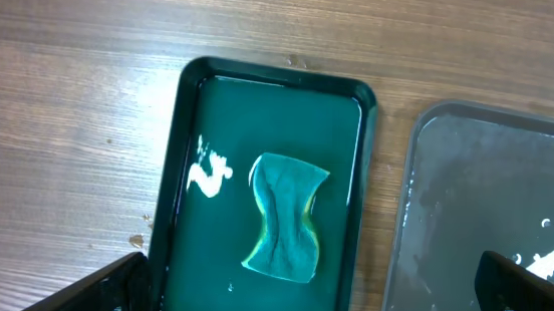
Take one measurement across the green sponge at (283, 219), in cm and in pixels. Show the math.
True size ≈ 11.0 cm
Endpoints: (277, 276), (291, 159)
Size in the image = √((291 − 277)² + (276 − 159)²) = 118 px
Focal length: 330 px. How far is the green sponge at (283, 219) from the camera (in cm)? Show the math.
Depth = focal length × true size / size in the image = 330 × 11.0 / 118 = 30.8 cm
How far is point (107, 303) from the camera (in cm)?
7.6
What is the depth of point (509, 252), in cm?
34.1
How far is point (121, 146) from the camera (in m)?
0.33
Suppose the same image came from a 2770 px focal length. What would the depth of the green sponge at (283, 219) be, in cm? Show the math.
Depth = focal length × true size / size in the image = 2770 × 11.0 / 118 = 258.2 cm
